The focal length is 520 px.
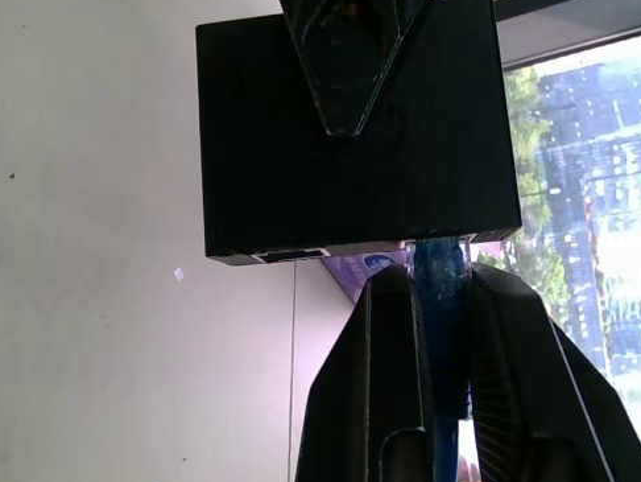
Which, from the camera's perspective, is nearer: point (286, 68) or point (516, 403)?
point (516, 403)

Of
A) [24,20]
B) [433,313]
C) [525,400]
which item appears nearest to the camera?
[525,400]

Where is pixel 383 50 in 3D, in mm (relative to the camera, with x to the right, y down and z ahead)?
(12, -36, 98)

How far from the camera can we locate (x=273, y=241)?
3.82 inches

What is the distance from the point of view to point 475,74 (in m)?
0.094

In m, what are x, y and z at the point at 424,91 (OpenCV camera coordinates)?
(0.019, -0.027, 0.095)

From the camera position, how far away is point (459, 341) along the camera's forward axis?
8.8 cm

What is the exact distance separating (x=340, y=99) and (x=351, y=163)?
0.45 inches

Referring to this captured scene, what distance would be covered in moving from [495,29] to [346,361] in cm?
6.9

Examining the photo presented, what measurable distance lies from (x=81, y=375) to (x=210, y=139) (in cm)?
14.8

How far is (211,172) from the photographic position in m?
0.103

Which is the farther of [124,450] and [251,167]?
[124,450]

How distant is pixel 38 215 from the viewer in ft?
0.668

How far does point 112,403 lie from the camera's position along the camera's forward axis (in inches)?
8.79

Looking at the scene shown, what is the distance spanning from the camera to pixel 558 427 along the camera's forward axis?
0.059 metres

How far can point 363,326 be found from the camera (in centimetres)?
7.8
